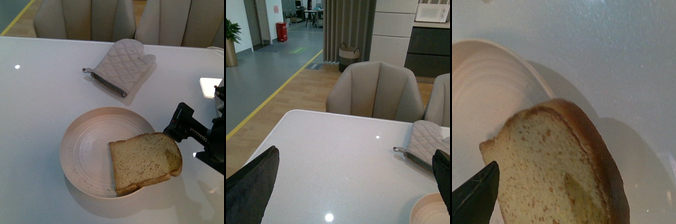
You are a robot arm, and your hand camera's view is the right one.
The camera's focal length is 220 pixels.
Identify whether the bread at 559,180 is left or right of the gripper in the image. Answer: Left.
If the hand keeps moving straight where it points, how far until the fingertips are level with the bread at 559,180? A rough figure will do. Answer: 2 cm.
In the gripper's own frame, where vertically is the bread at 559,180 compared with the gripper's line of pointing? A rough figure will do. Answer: Down by 3 cm.
